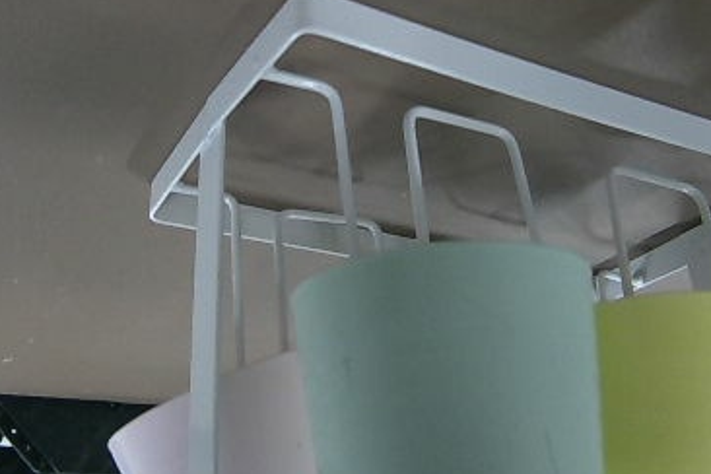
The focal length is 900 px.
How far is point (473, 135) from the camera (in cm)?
31.5
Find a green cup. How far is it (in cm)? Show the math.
Location: (447, 354)
Opposite edges: (316, 446), (599, 429)
Size in the image = √((599 - 316)² + (446 - 429)²) = 284 px
True size ≈ 6.3 cm
Distance = focal length × true size / size in the image = 900 × 6.3 / 284 = 20.0 cm
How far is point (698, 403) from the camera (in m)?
0.23
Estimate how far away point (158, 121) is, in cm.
30.5
